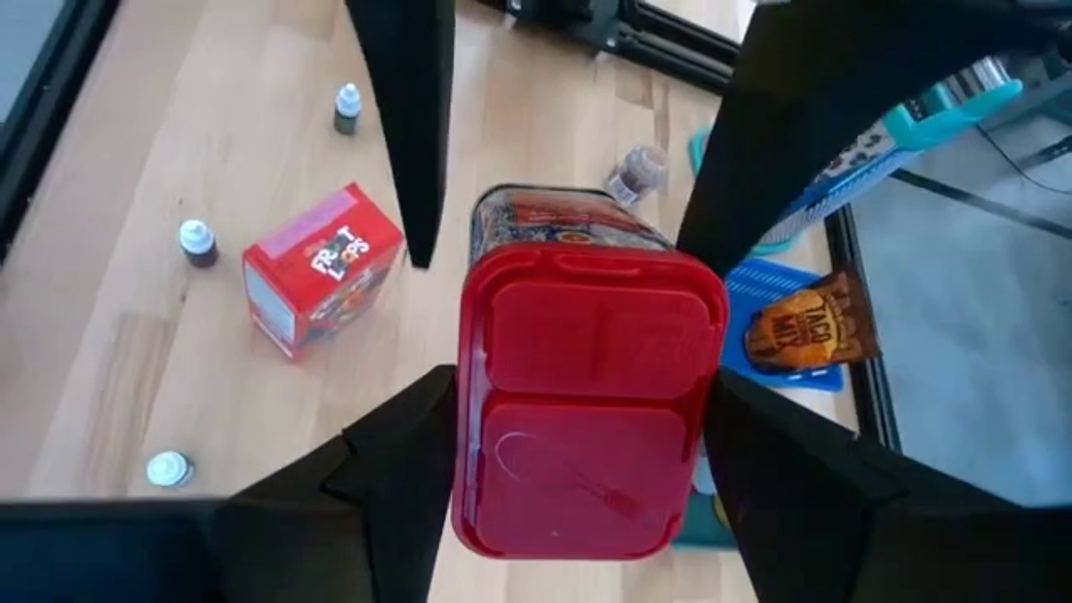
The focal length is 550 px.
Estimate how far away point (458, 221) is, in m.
0.45
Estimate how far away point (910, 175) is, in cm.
239.6
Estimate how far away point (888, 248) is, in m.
2.14
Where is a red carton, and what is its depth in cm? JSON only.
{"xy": [314, 268], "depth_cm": 27.4}
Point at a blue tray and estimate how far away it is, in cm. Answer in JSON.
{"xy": [761, 282], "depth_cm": 52.4}
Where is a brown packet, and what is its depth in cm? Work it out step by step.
Location: (813, 329)
Edges: (746, 334), (869, 311)
Apparent size = √((869 − 746)² + (334 − 311)²) = 125 px
True size ≈ 11.3 cm
Distance = focal length × true size / apparent size = 550 × 11.3 / 125 = 49.7 cm
